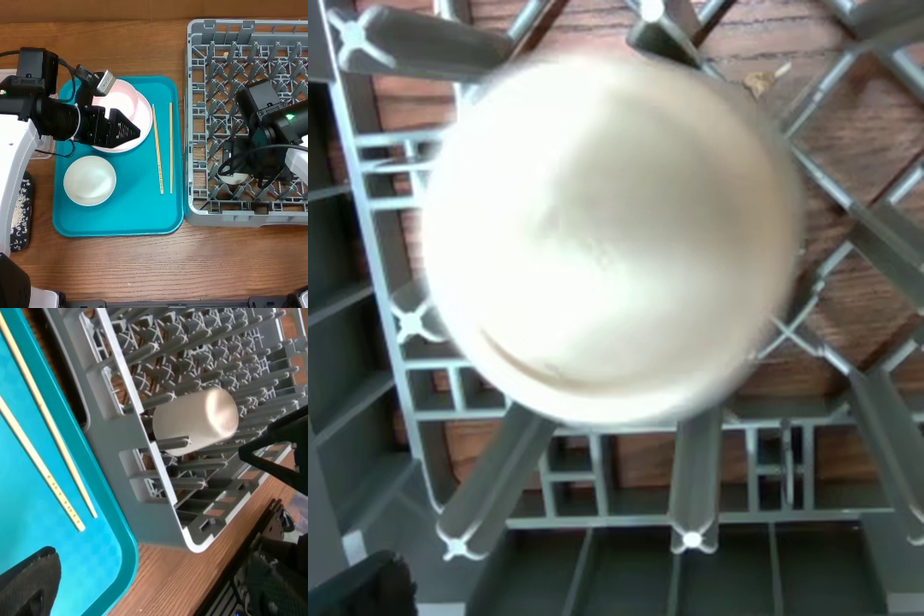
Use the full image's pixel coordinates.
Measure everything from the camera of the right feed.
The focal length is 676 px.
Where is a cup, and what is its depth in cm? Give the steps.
Location: (610, 235)
Edge pixels: (426, 188), (789, 292)
Span in pixels = sqrt((789 - 426)^2 + (292 - 188)^2) = 378 px
Physical span: about 5.6 cm
Distance from the camera = focal length * physical span / span in pixels = 676 * 5.6 / 378 = 10.0 cm
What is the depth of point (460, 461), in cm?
24.1
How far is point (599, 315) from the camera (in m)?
0.102
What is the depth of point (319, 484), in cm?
17.9
